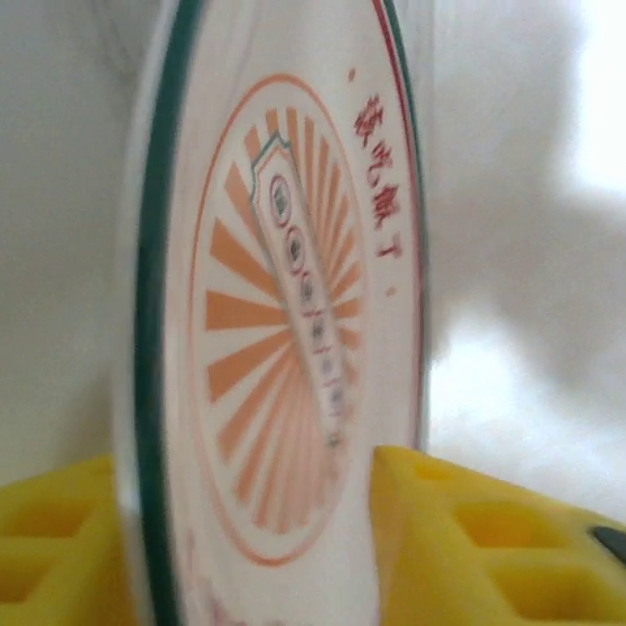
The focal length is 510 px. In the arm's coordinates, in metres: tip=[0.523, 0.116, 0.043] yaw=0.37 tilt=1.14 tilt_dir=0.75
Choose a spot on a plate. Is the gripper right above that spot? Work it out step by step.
Plate: pixel (283, 300)
Spot straight below the gripper: (159, 441)
Offset right in the image ≈ 0.053 m
Offset up in the image ≈ 0.022 m
Image right, in the arm's axes = (cos(yaw), sin(yaw)) = (cos(0.37), sin(0.37)) = (0.932, 0.362)
Image up, in the arm's axes = (-sin(yaw), cos(yaw)) = (-0.362, 0.932)
Move = offset right · image right + offset up · image up = 0.053 · (0.932, 0.362) + 0.022 · (-0.362, 0.932) = (0.041, 0.040) m
Goal = tip + move = (0.523, 0.116) + (0.041, 0.040) = (0.564, 0.156) m
Length of the move = √(0.041² + 0.040²) = 0.057 m
Lined up (within 0.02 m)? 0.057 ≥ 0.02, so no
